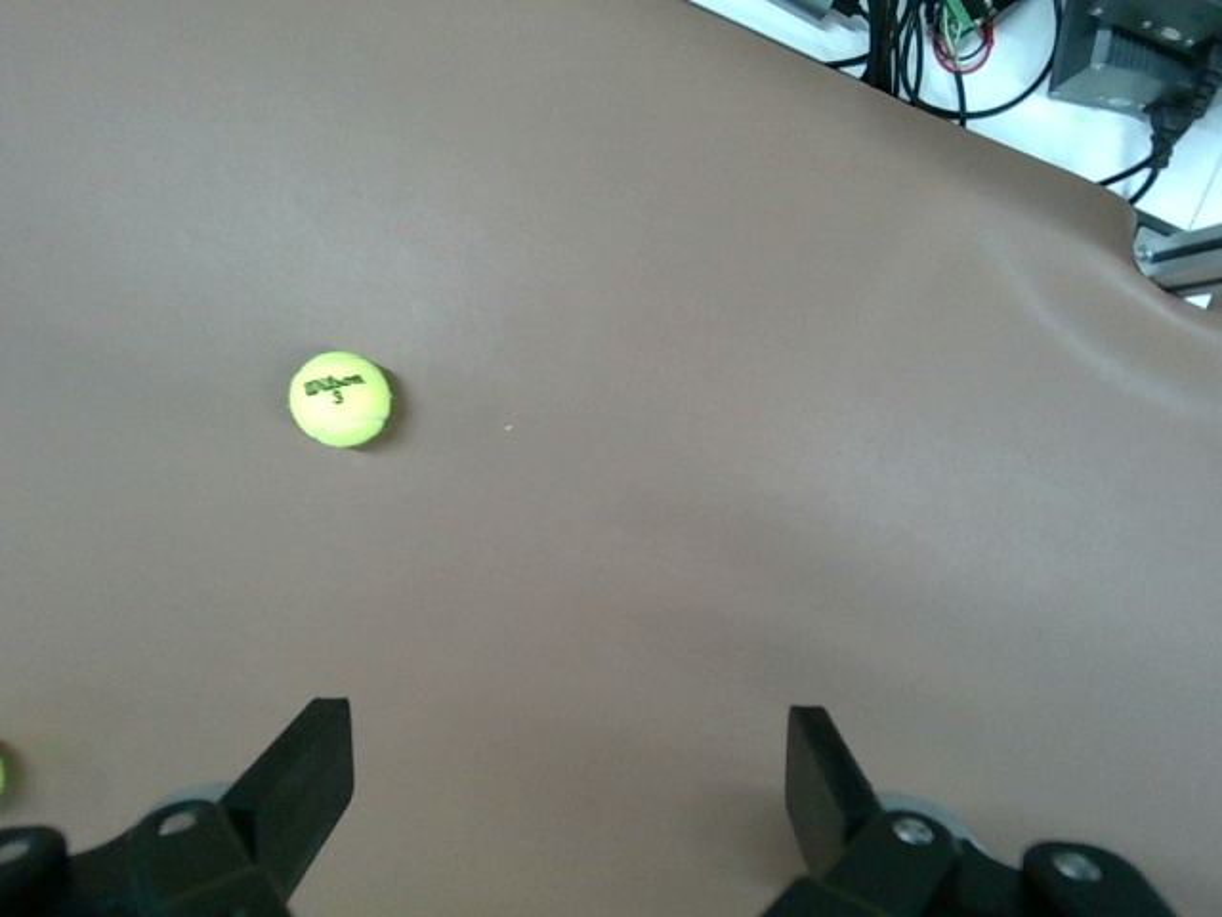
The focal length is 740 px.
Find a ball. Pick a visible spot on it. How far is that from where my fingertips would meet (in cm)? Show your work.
Where the fingertips would meet: at (570, 746), depth ≈ 16.4 cm
Ball: at (337, 392), depth ≈ 51.4 cm
Ahead = object depth - fingertip depth = 51.4 - 16.4 = 35.0 cm
Right of the fingertips ≈ -18.5 cm
Down from the fingertips ≈ -11.4 cm
Distance = sqrt(ahead^2 + right^2 + down^2) = sqrt(35.0^2 + (-18.5)^2 + (-11.4)^2) = 41.2 cm
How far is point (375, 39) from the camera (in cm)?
55.2
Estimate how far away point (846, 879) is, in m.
0.091
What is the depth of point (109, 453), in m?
0.569
